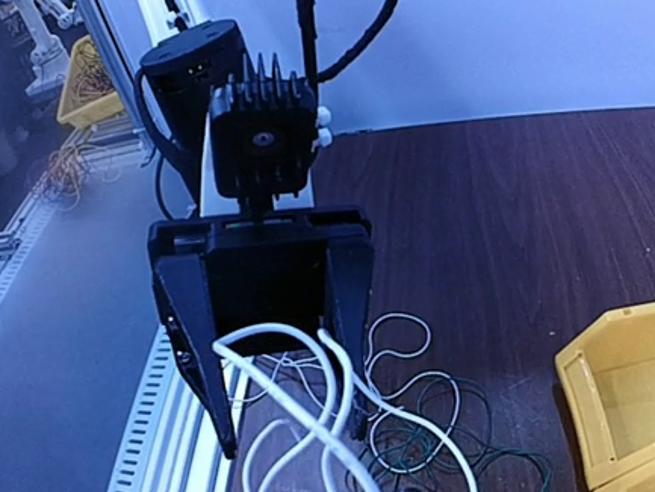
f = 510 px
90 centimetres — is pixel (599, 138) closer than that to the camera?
Yep

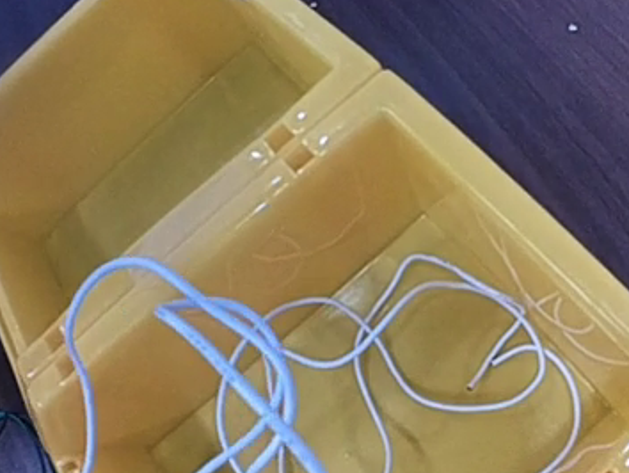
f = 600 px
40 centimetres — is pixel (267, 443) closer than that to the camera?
Yep

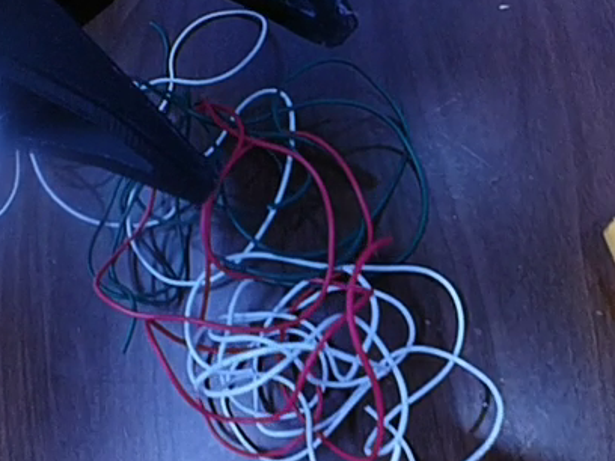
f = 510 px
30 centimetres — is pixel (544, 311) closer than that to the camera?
Yep

